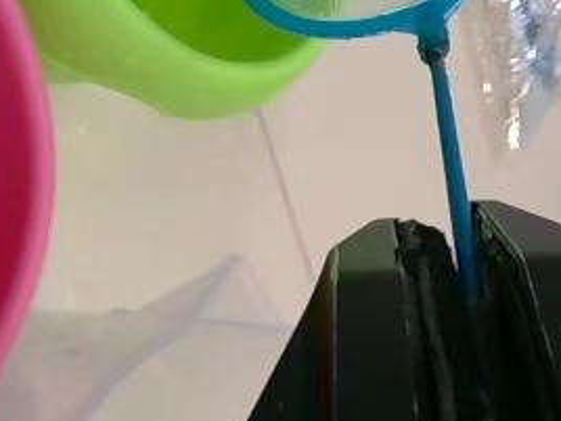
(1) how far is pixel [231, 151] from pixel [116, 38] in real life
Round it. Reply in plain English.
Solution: They're about 17 cm apart.
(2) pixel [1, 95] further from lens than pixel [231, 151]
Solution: No.
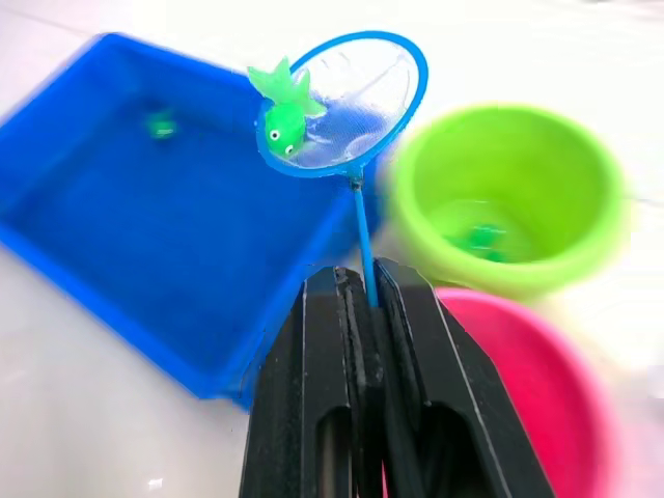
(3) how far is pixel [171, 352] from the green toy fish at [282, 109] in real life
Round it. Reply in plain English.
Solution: They're about 13 cm apart.
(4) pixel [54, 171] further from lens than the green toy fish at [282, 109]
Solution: Yes.
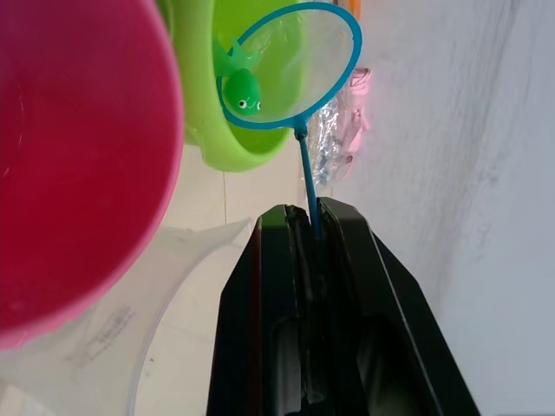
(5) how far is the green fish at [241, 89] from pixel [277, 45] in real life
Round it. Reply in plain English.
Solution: They're about 3 cm apart.
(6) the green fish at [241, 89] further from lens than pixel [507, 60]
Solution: No.
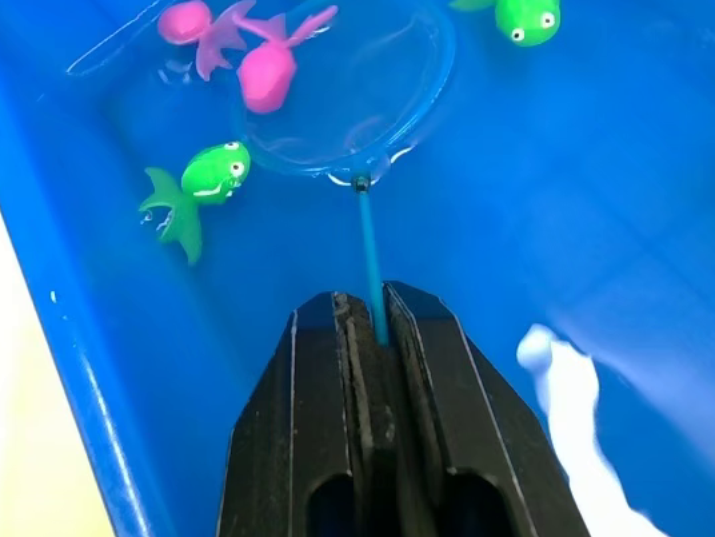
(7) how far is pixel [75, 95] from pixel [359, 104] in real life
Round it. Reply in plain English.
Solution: They're about 10 cm apart.
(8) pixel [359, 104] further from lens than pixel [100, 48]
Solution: No.
